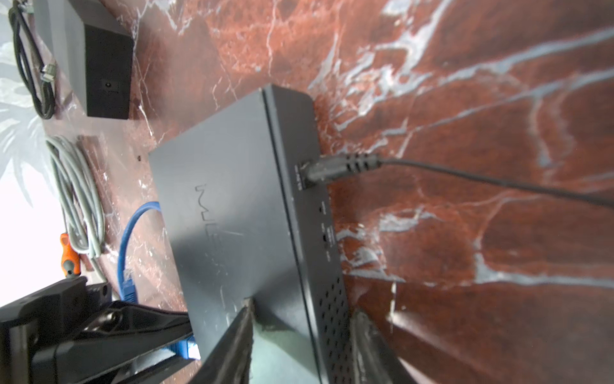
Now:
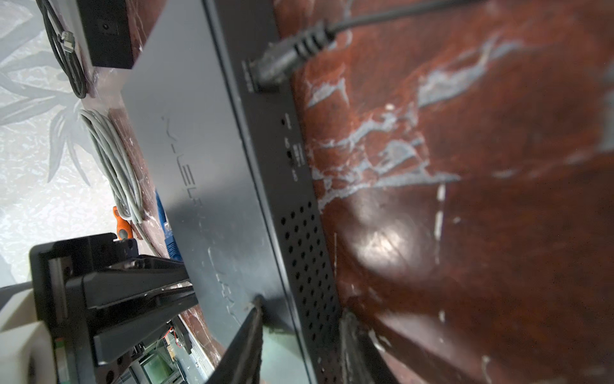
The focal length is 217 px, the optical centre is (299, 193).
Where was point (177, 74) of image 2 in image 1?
[198, 172]
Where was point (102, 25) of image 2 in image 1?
[105, 83]
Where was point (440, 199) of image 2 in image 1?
[393, 292]
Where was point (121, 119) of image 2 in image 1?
[95, 150]
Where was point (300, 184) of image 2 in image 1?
moved
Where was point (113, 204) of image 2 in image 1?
[62, 231]
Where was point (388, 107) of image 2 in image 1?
[360, 225]
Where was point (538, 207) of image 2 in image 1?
[448, 308]
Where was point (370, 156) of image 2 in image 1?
[347, 253]
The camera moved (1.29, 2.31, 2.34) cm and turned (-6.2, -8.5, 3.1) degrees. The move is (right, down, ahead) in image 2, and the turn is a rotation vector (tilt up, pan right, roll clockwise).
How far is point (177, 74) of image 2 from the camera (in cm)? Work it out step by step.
Same point in image 1: (198, 172)
Lens distortion: small, but non-square pixels can throw off triangulation
Depth ≈ 7.9 cm
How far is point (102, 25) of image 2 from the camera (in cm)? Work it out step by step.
Same point in image 1: (105, 83)
Lens distortion: small, but non-square pixels can throw off triangulation
Depth ≈ 15.8 cm
